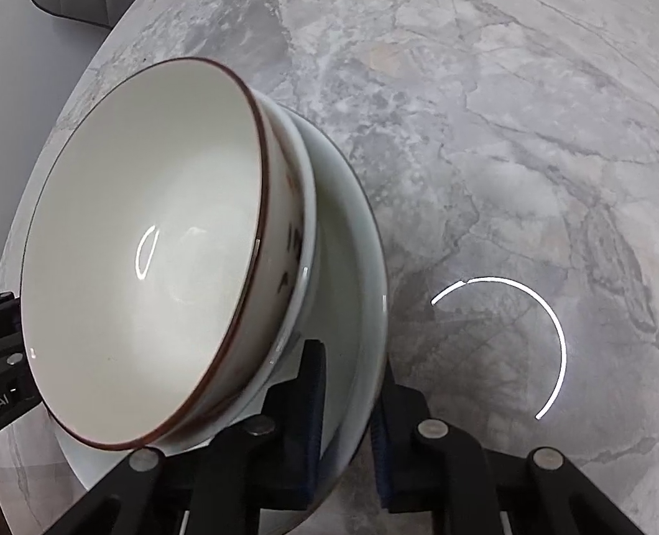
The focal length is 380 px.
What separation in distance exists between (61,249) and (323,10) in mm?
202

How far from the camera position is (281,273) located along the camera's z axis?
9.0 cm

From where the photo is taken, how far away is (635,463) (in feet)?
0.327

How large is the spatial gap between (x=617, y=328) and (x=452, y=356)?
69mm

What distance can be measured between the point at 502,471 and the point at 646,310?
0.102 metres

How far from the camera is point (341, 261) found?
108 millimetres

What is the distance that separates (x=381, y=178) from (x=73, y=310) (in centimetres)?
14.1

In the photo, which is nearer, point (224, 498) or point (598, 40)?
point (224, 498)

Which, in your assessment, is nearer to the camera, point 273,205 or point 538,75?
point 273,205

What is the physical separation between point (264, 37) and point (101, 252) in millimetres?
172

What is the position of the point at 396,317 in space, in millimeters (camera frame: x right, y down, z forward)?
(26, 20, 149)

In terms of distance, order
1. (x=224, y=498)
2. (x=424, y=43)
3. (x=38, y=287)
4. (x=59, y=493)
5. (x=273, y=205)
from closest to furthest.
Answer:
1. (x=224, y=498)
2. (x=273, y=205)
3. (x=38, y=287)
4. (x=424, y=43)
5. (x=59, y=493)

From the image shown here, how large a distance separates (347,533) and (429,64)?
223mm

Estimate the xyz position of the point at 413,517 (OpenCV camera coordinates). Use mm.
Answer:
(33, 101, 128)

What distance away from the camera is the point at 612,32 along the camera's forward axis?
0.440 ft

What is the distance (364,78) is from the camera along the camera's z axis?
17.9 centimetres

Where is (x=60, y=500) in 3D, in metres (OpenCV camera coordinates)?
(-0.217, 0.187, 0.206)

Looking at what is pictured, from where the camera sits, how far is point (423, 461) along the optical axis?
7.2cm

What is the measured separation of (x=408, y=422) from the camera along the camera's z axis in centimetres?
8.2

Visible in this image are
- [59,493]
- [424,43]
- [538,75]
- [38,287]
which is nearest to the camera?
[38,287]

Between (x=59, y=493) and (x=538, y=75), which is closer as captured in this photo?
(x=538, y=75)

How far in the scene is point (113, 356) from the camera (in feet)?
0.419

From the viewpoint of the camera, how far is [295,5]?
21.3 centimetres
